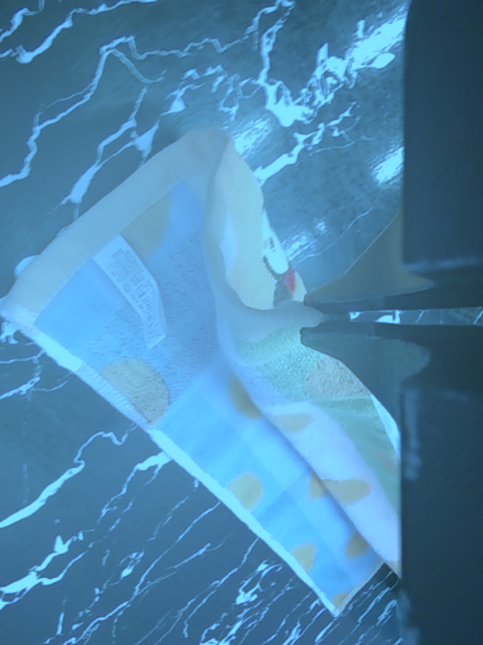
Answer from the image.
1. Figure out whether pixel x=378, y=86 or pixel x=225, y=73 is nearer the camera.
Pixel x=225, y=73
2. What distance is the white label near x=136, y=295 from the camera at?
9 in
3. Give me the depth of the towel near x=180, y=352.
10 in
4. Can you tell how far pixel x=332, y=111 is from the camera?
10 in
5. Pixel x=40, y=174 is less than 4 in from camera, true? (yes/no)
No
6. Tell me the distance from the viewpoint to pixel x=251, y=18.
8 in
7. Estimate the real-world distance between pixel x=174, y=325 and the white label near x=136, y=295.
1 in
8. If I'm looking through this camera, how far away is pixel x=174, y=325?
9 in
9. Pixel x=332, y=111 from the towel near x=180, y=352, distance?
6 in
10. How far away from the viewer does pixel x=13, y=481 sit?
9 in
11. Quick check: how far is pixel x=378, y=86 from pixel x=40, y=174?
7 in
